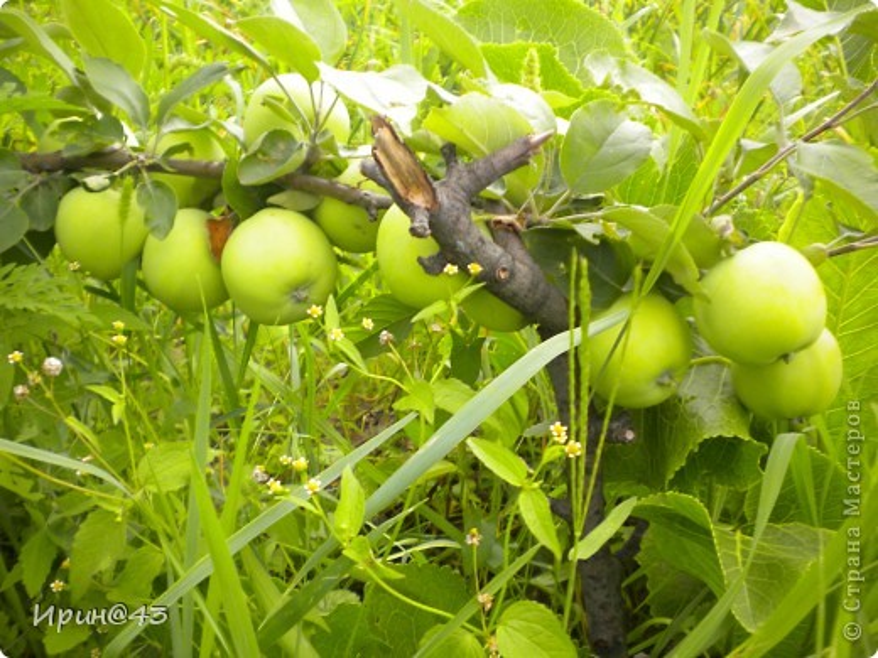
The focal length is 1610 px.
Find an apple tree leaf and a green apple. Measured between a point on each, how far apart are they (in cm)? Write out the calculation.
Apple tree leaf: pixel (601, 147), depth ≈ 81.2 cm
Green apple: pixel (762, 304), depth ≈ 78.3 cm
Difference in the image plane ≈ 10.9 cm
Depth difference = 81.2 − 78.3 = 2.9 cm
Distance = √(difference in the image plane² + depth difference²) = √(10.9² + 2.9²) = 11.3 cm
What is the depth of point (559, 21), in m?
0.96
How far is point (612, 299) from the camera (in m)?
0.85
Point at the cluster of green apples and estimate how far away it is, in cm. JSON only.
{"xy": [265, 238], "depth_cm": 85.7}
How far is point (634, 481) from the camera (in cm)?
93.4
